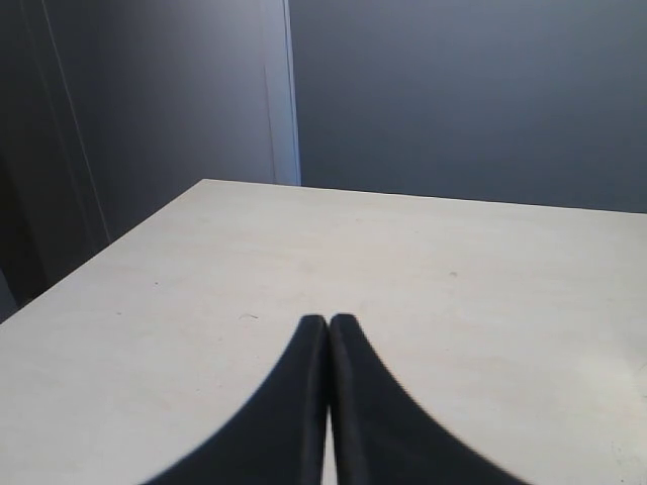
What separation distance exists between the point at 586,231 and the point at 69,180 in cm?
120.2

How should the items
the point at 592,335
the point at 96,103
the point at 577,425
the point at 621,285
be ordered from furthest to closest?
the point at 96,103 > the point at 621,285 > the point at 592,335 > the point at 577,425

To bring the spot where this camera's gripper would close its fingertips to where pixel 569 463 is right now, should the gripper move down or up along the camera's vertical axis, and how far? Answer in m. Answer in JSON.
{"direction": "down", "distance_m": 0.125}

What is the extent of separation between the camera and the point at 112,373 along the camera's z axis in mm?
415

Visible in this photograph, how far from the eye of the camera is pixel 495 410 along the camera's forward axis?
36.6cm

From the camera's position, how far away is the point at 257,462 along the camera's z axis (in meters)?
0.063

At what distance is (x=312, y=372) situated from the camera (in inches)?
3.53

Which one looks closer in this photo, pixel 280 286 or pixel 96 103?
pixel 280 286

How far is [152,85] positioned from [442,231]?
0.793 metres

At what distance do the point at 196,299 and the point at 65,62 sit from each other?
0.950 metres

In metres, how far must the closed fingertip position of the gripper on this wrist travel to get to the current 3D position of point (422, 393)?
0.290

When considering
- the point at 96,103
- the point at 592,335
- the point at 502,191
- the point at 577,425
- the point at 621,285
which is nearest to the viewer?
the point at 577,425

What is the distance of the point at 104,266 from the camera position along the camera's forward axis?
575 millimetres

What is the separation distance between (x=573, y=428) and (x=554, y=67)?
672mm

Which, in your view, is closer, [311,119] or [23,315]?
[23,315]

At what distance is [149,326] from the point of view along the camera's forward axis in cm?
46.9

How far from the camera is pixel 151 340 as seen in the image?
17.78 inches

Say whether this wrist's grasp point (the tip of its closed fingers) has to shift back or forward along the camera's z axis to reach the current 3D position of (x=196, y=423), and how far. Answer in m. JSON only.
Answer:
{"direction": "forward", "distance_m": 0.245}

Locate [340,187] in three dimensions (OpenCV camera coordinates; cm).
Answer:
(4.0, -7.0, 106.1)

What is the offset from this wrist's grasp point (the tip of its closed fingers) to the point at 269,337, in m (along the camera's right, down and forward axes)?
(-0.048, 0.074, 0.327)

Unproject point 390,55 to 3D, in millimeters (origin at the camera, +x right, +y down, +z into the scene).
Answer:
(125, -299, 904)

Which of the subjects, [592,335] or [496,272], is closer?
[592,335]

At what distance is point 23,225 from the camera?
124.3 cm

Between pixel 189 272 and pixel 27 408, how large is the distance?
20.6 centimetres

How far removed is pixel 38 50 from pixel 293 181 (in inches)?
26.39

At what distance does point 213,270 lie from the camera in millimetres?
557

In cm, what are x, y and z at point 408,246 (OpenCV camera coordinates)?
(10.3, 3.1, 58.8)
